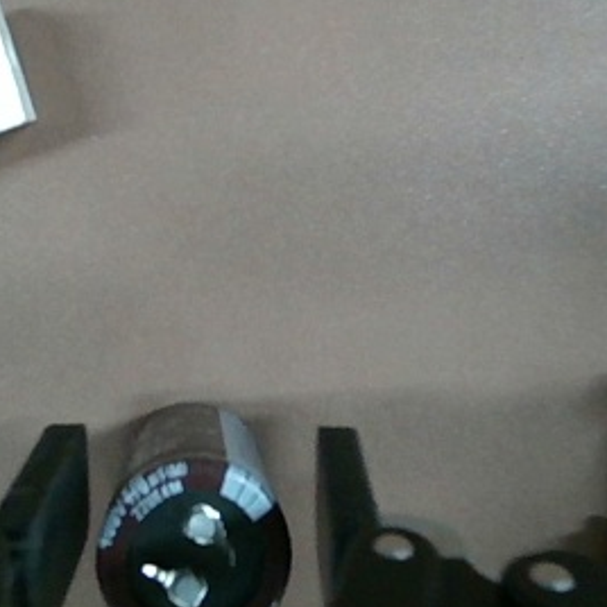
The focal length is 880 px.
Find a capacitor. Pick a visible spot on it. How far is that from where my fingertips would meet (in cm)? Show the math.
Where the fingertips would meet: at (198, 507), depth ≈ 16.4 cm
Capacitor: at (193, 549), depth ≈ 12.8 cm
Ahead = object depth - fingertip depth = 12.8 - 16.4 = -3.6 cm
Right of the fingertips ≈ 0.2 cm
Down from the fingertips ≈ -0.8 cm
Distance = √(ahead² + right² + down²) = √((-3.6)² + 0.2² + (-0.8)²) = 3.7 cm
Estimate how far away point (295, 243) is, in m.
0.179
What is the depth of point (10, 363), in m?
0.173
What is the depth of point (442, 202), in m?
0.182
